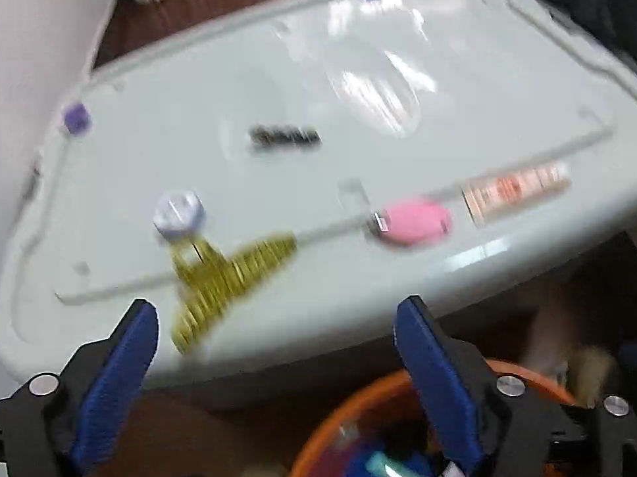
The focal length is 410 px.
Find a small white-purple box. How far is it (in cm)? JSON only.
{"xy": [179, 213], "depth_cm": 29.1}
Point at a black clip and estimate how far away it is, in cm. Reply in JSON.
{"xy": [286, 138], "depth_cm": 33.5}
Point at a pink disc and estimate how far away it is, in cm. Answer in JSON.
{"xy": [411, 225], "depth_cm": 24.7}
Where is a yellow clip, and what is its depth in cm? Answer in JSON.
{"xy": [224, 284], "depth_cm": 24.4}
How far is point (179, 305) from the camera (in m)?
0.263
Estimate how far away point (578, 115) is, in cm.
27.2
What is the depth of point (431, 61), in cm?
36.5
